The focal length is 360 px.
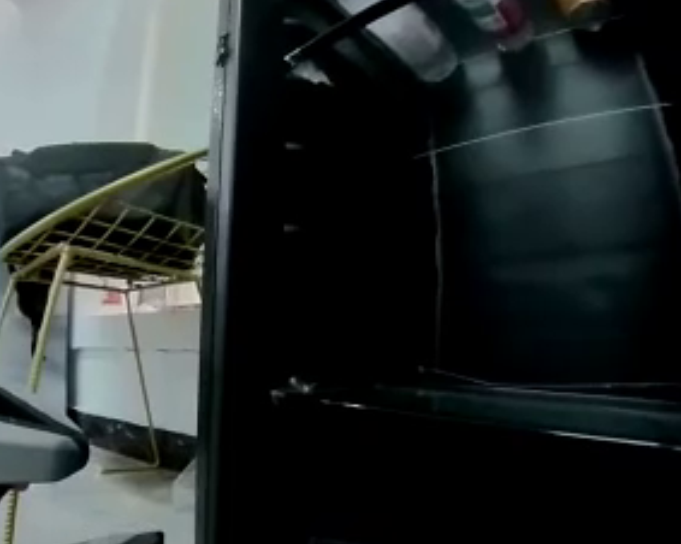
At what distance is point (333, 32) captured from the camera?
0.275 metres

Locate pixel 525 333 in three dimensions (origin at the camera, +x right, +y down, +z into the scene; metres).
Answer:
(0.207, 0.059, 0.402)

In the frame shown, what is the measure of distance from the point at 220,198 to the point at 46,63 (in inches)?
76.45

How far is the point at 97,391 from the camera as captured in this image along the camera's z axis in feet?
2.697

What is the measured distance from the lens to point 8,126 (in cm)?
137.0

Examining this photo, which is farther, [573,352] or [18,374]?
[18,374]

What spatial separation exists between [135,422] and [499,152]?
921 millimetres

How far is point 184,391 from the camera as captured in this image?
740mm

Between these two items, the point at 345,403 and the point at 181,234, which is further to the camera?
the point at 181,234

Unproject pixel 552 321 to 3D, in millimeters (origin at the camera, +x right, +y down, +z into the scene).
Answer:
(231, 44, 392)

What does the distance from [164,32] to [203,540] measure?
1837 mm

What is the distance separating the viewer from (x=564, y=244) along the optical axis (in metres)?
0.402

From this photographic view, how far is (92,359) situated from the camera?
847 millimetres

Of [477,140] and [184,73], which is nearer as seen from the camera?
[477,140]

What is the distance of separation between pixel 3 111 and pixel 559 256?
2407 millimetres

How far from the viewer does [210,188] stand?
9.99 inches

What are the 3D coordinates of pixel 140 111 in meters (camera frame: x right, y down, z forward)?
(-0.720, -0.658, 1.269)

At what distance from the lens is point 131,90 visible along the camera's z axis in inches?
48.16

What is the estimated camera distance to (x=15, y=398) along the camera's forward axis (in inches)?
5.85

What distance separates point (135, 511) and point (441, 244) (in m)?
0.643

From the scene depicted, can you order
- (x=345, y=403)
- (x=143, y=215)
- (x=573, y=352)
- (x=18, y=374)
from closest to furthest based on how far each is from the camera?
(x=345, y=403) → (x=573, y=352) → (x=143, y=215) → (x=18, y=374)

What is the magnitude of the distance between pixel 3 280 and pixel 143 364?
0.442 metres

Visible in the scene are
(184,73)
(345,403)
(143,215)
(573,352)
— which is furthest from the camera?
(184,73)
